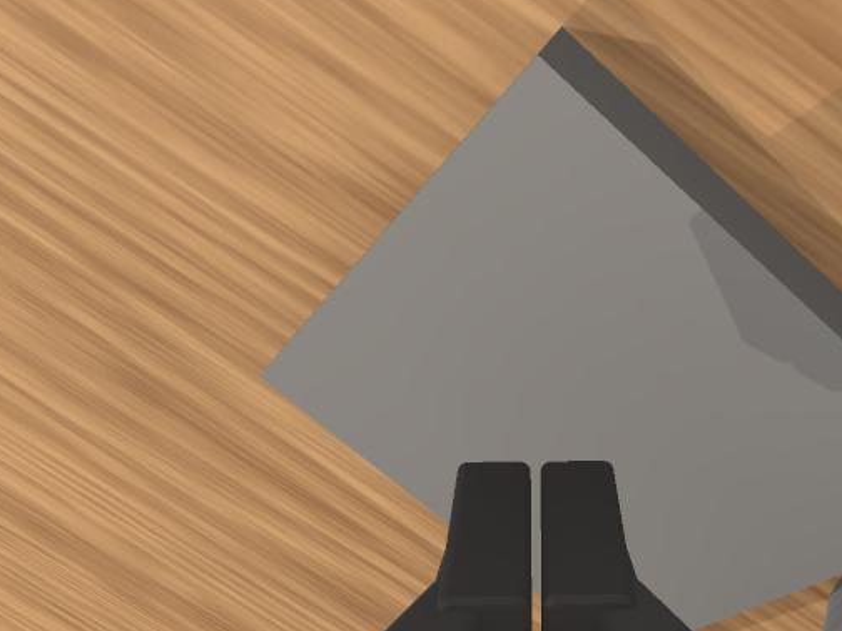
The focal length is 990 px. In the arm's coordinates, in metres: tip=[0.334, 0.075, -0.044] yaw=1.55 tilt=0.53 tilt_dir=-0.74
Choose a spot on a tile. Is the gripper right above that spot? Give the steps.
Tile: at (637, 356)
Where the gripper would land: (608, 394)
Gap right in the picture ≈ 0.004 m
Gap up in the picture ≈ 0.009 m
Picture right, in the arm's axes = (cos(yaw), sin(yaw)) = (cos(1.55), sin(1.55)) = (0.021, 1.000)
Picture up, in the arm's axes = (-sin(yaw), cos(yaw)) = (-1.000, 0.021)
Move = gap right × picture right + gap up × picture up = 0.004 × (0.021, 1.000) + 0.009 × (-1.000, 0.021) = (-0.009, 0.004) m
New position = tip + move = (0.334, 0.075) + (-0.009, 0.004) = (0.325, 0.079) m
Distance to move = √((-0.009)² + 0.004²) = 0.010 m
Lined up (within 0.02 m)? 0.010 < 0.02, so yes
